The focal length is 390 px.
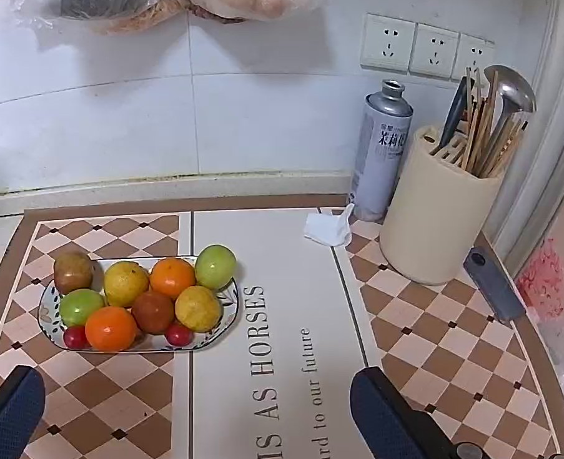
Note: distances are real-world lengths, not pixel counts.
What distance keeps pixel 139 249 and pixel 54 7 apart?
386mm

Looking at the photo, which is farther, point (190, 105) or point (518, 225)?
point (518, 225)

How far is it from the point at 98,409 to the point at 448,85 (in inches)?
28.88

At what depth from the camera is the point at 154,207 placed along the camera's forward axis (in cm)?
65.8

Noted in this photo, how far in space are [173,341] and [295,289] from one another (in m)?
0.20

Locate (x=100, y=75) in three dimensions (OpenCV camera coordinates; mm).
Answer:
(-260, -239, 503)

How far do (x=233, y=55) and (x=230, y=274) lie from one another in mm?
319

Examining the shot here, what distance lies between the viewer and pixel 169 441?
370mm

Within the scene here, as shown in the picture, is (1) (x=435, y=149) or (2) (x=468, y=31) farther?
(2) (x=468, y=31)

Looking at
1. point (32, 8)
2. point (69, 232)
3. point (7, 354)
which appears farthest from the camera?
point (69, 232)

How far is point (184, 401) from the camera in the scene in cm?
40.9

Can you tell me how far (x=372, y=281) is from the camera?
0.58 meters

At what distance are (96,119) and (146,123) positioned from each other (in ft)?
0.27

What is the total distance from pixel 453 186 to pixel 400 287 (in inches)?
7.20

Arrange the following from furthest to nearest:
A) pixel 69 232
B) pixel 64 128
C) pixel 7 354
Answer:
1. pixel 69 232
2. pixel 64 128
3. pixel 7 354

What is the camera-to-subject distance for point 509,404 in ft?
1.44

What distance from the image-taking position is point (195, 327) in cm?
44.7

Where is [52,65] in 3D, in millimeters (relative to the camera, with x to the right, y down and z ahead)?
(-329, -259, 468)

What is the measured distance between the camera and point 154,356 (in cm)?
44.7

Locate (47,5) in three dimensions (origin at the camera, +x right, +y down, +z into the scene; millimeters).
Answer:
(-234, -254, 310)

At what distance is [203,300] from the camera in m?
0.45

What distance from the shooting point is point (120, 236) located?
0.60 metres
